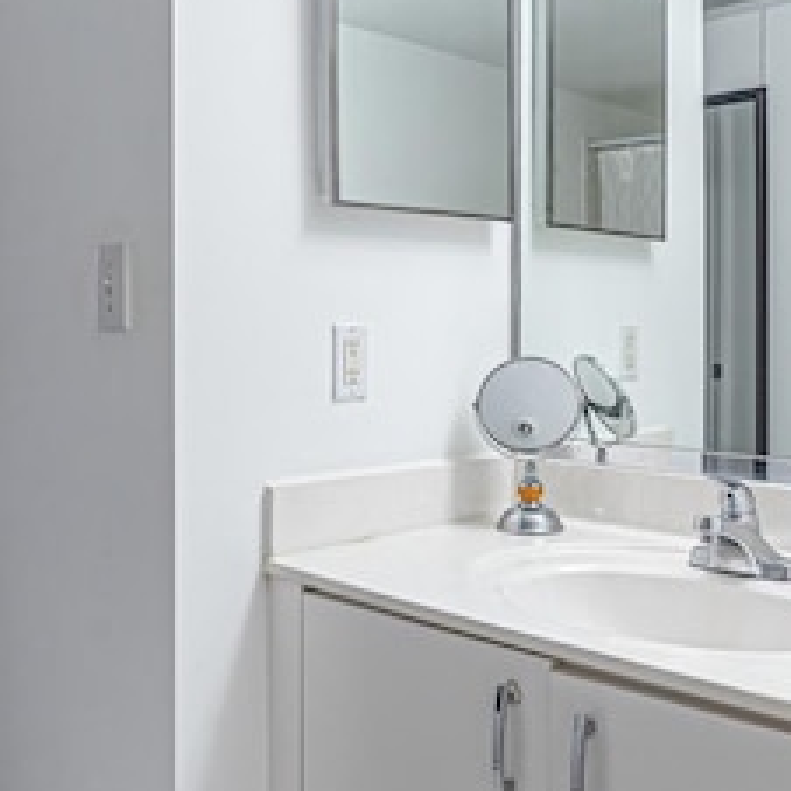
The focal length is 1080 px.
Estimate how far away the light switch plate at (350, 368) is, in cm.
174.8
